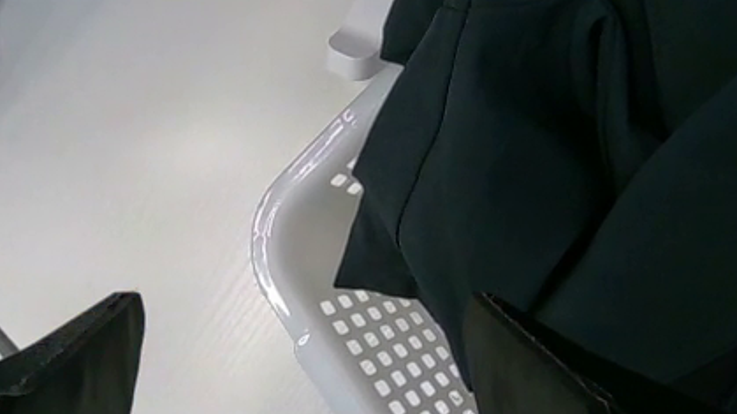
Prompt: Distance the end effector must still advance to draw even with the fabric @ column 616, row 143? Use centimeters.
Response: 7.4 centimeters

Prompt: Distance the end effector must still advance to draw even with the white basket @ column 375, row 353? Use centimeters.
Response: 6.7 centimeters

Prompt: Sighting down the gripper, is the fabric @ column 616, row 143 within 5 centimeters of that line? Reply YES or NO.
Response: NO

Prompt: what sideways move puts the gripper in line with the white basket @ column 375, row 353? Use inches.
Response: 1.2 inches to the right

